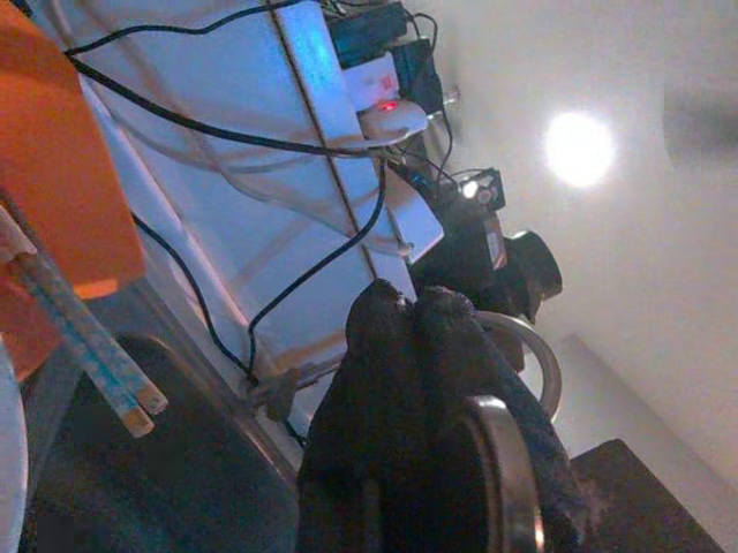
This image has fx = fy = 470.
From the look of it, the spot at pixel <155, 242> is 45cm from the camera.
Measured point to point, the spot at pixel <256, 43> and the spot at pixel <42, 99> are 16cm apart.
From the viewpoint, the spot at pixel <397, 194> is farther than the spot at pixel <126, 331> by approximately 11cm.
Measured from the camera, the spot at pixel <42, 99> is 27cm away.
Going straight from the spot at pixel <155, 242> to the spot at pixel <397, 194> covers 24cm.
